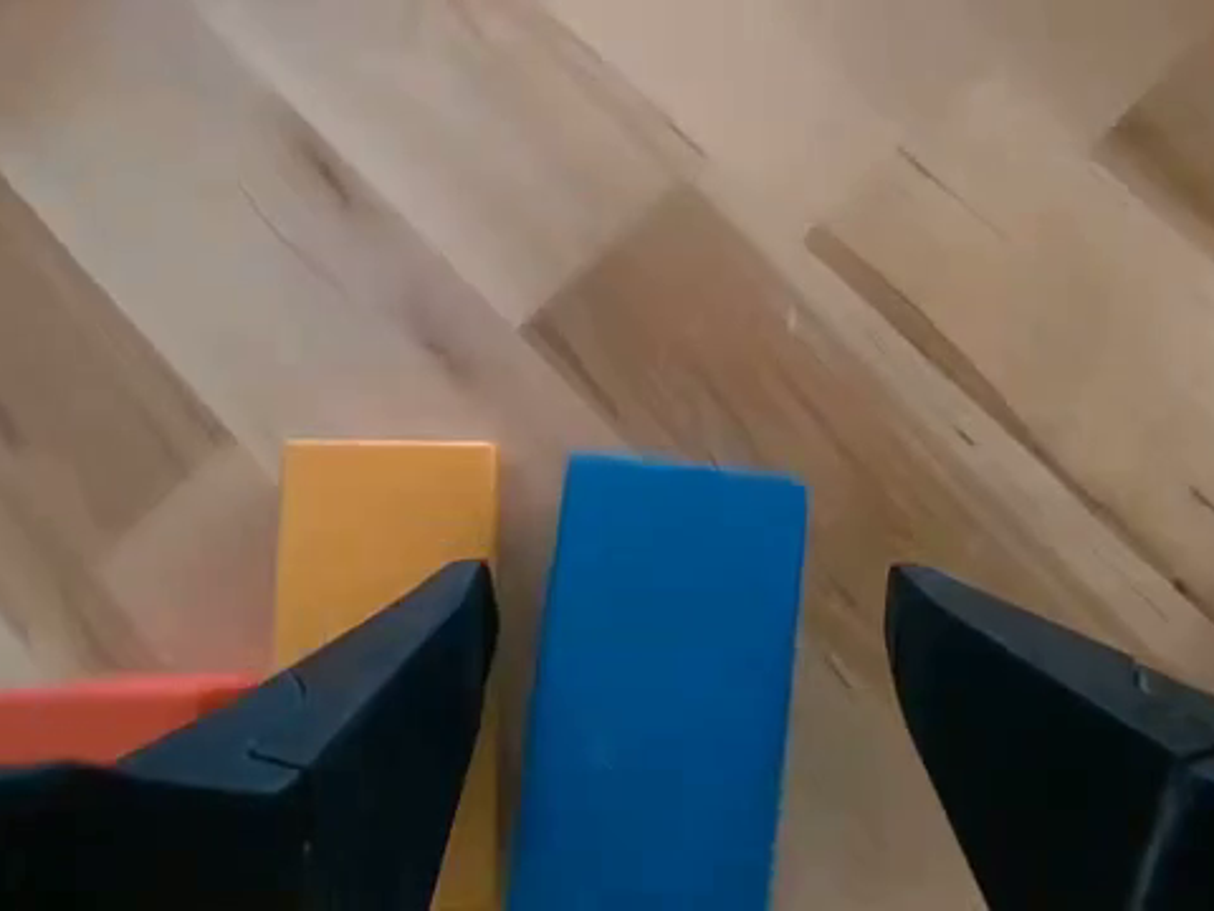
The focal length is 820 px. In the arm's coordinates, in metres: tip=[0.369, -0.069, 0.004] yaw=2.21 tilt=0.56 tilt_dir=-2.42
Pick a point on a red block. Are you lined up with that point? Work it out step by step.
Red block: pixel (82, 717)
Where the gripper would land: (697, 595)
Gap right in the picture: about -0.075 m
Gap up in the picture: about -0.015 m
Picture right, in the arm's axes = (cos(yaw), sin(yaw)) = (cos(2.21), sin(2.21)) = (-0.597, 0.803)
Picture up, in the arm's axes = (-sin(yaw), cos(yaw)) = (-0.803, -0.597)
Move = gap right * picture right + gap up * picture up = -0.075 * (-0.597, 0.803) + (-0.015) * (-0.803, -0.597) = (0.057, -0.051) m
Goal = tip + move = (0.369, -0.069) + (0.057, -0.051) = (0.426, -0.120) m
Length of the move = sqrt(0.057^2 + (-0.051)^2) = 0.076 m
Lined up (within 0.02 m)? 0.076 >= 0.02, so no
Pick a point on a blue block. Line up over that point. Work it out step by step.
Blue block: pixel (656, 671)
Where the gripper would land: (697, 595)
Gap right in the picture: about -0.005 m
Gap up in the picture: about -0.009 m
Picture right, in the arm's axes = (cos(yaw), sin(yaw)) = (cos(2.21), sin(2.21)) = (-0.597, 0.803)
Picture up, in the arm's axes = (-sin(yaw), cos(yaw)) = (-0.803, -0.597)
Move = gap right * picture right + gap up * picture up = -0.005 * (-0.597, 0.803) + (-0.009) * (-0.803, -0.597) = (0.010, 0.001) m
Goal = tip + move = (0.369, -0.069) + (0.010, 0.001) = (0.379, -0.068) m
Length of the move = sqrt(0.010^2 + 0.001^2) = 0.010 m
Lined up to begin with (within 0.02 m)? 0.010 < 0.02, so yes
